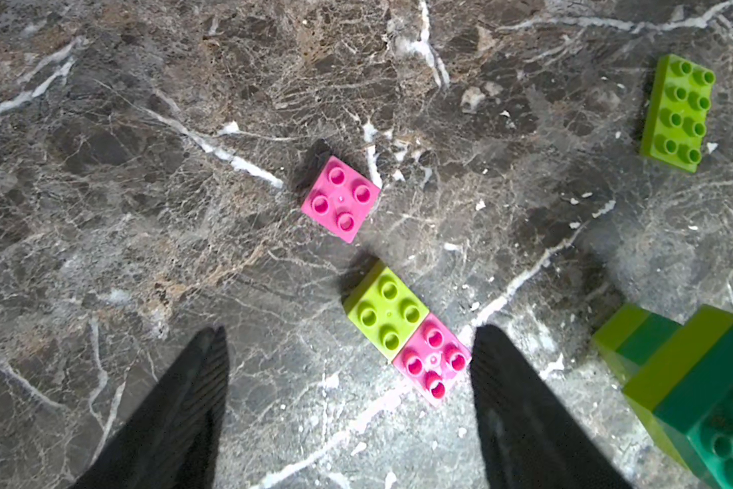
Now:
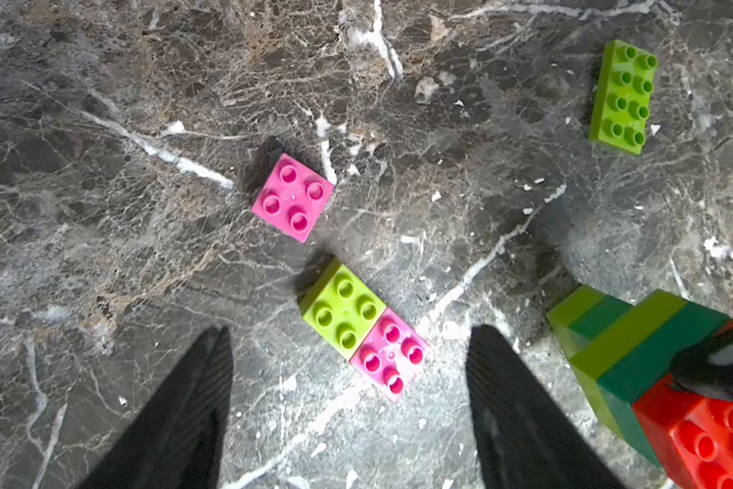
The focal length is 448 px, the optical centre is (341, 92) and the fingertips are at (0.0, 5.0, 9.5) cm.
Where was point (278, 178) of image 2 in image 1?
[327, 179]
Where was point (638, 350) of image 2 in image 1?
[691, 377]
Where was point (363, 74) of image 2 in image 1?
[410, 82]
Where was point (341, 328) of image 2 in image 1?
[385, 330]
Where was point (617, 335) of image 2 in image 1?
[668, 359]
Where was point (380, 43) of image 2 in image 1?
[427, 52]
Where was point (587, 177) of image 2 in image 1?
[638, 193]
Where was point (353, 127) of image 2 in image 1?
[399, 133]
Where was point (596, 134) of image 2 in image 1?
[648, 149]
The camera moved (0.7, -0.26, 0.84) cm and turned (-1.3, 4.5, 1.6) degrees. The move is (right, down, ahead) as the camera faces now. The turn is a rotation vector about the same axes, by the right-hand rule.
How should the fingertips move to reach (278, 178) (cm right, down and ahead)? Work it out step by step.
Match in image 1: (327, 179)
Lens distortion: small
Without the rotation = (327, 179) rotated by (1.3, -4.5, -1.6) degrees = (294, 170)
Parallax in x = 294 - 278 = 16 px
Pixels from centre = 294 - 341 = -47 px
Depth = (focal length × move right - pixels from centre × move ahead) / parallax = (448 × 0.7 - (-47) × 0.84) / 16 = (313.6 - (-39.48)) / 16 = 353.08 / 16 = 22.1 cm
Right of the camera ≈ -3.1 cm
Down from the camera ≈ 3.9 cm
Offset = (right, down, depth) - fingertips = (-3.1, 3.9, 22.1) - (0.0, 5.0, 9.5) = (-3.1, -1.1, 12.6) cm
If I closed now, would that point be between the fingertips? no
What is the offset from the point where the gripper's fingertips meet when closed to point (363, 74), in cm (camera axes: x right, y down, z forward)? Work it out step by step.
Match in image 1: (410, 82)
Lens distortion: small
Without the rotation = (410, 82) rotated by (1.3, -4.5, -1.6) degrees = (374, 71)
Parallax in x = 374 - 363 = 11 px
Pixels from centre = 374 - 341 = 33 px
Depth = (focal length × move right - pixels from centre × move ahead) / parallax = (448 × 0.7 - 33 × 0.84) / 11 = (313.6 - 27.72) / 11 = 285.88 / 11 = 26.0 cm
Right of the camera = (x - centre x) × depth / focal length = (363 - 341) × 26.0 / 448 = 1.3 cm
Down from the camera = (y - centre y) × depth / focal length = (74 - 92) × 26.0 / 448 = -1.0 cm
Offset = (right, down, depth) - fingertips = (1.3, -1.0, 26.0) - (0.0, 5.0, 9.5) = (1.3, -6.0, 16.5) cm
If I closed now, would that point be between the fingertips? no
